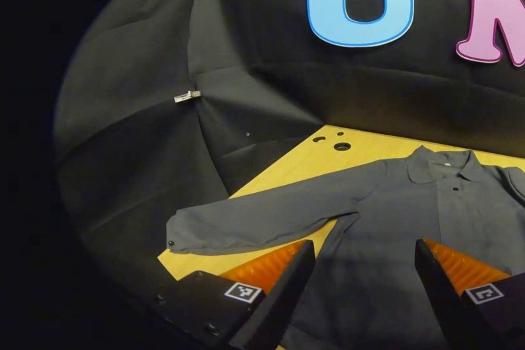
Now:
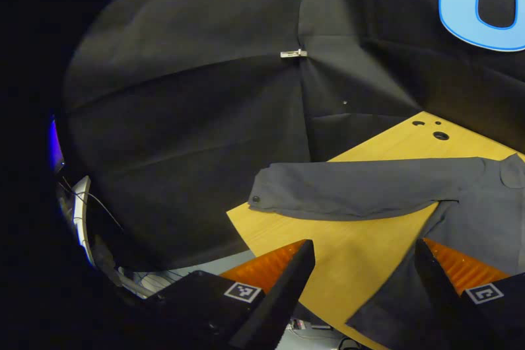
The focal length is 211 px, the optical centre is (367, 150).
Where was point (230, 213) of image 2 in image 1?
[160, 258]
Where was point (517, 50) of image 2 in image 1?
[392, 40]
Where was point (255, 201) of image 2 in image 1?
[172, 245]
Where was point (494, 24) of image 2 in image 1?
[364, 20]
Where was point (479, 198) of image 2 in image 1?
[382, 203]
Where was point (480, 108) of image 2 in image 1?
[374, 109]
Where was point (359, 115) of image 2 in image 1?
[263, 143]
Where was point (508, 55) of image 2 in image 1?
[386, 48]
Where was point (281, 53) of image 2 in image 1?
[175, 98]
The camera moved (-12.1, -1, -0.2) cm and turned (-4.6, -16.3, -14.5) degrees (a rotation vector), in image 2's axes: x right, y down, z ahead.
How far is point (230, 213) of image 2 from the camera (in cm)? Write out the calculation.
In image 1: (160, 258)
Lens distortion: too large to triangulate
Depth by eye: about 32.5 cm
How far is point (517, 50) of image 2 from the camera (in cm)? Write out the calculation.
In image 1: (392, 40)
Lens distortion: too large to triangulate
Depth by eye: about 37.9 cm
